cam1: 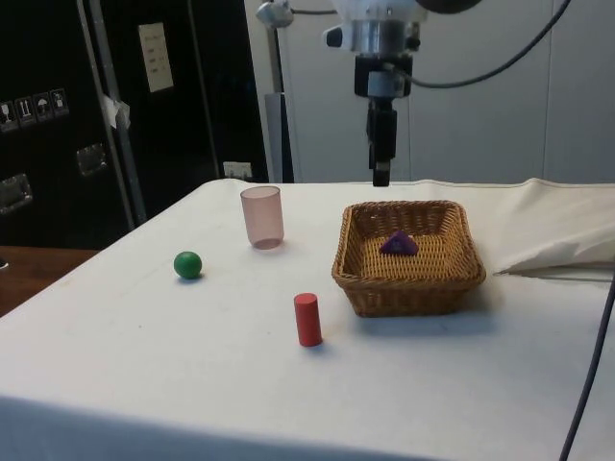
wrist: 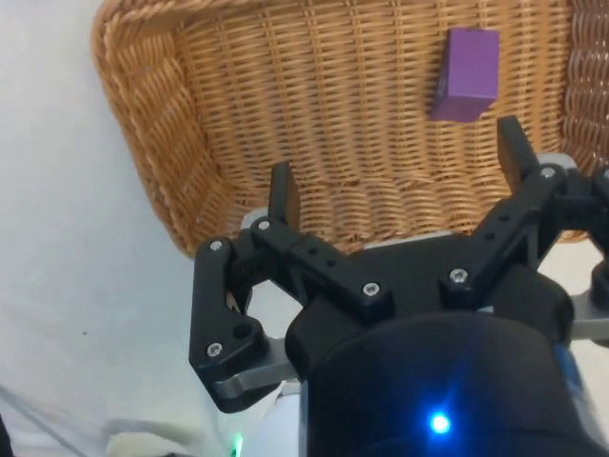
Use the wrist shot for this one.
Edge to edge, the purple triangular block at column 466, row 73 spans 3.3 centimetres.
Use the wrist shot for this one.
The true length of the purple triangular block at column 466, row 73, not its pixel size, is 5.9 centimetres.
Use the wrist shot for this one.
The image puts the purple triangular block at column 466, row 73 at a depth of 34.1 centimetres.
